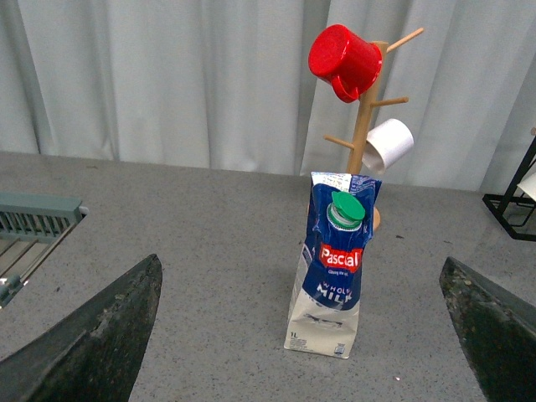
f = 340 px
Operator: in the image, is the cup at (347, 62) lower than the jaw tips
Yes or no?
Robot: No
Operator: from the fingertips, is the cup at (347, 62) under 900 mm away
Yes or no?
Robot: Yes
